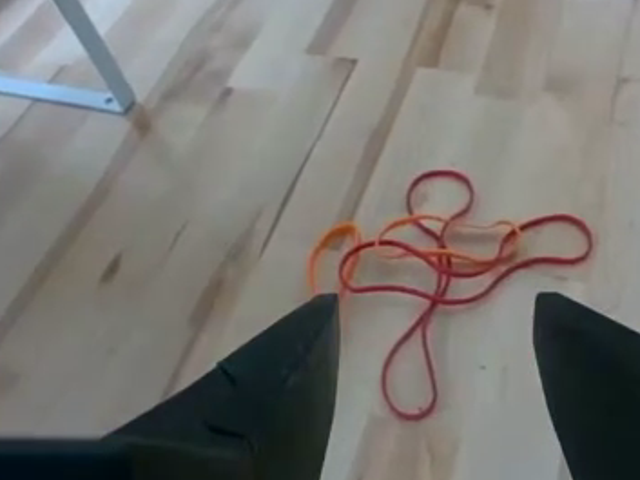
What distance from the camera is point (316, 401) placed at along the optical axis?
0.283 ft

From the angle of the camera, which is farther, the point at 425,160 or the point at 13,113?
the point at 13,113

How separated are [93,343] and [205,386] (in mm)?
287

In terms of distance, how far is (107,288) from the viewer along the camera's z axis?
0.35 metres

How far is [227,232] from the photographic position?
1.170 feet

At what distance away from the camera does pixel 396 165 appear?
0.36 meters

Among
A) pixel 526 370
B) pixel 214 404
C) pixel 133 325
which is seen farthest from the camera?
pixel 133 325

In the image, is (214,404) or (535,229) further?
(535,229)

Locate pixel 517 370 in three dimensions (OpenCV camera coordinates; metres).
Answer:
(0.095, 0.062, 0.274)

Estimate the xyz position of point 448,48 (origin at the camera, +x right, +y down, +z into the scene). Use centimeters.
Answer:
(9.2, -13.8, 40.7)

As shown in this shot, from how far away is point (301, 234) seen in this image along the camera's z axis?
1.130 ft

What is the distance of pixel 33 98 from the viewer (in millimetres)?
465

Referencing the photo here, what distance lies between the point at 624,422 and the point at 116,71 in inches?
16.14

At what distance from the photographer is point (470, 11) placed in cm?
42.3

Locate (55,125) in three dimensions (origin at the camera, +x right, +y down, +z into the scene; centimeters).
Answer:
(-18.9, -8.3, 44.3)

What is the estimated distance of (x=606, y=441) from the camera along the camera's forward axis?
0.08 meters

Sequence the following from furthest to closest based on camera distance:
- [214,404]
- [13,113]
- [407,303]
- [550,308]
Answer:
[13,113] > [407,303] > [550,308] > [214,404]

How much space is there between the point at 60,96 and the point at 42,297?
17.5cm

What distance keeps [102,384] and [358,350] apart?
0.438 ft

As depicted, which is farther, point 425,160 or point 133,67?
point 133,67

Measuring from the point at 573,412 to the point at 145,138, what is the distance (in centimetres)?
37.8

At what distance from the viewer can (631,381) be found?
0.230 ft

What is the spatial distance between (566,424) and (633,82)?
33.8cm
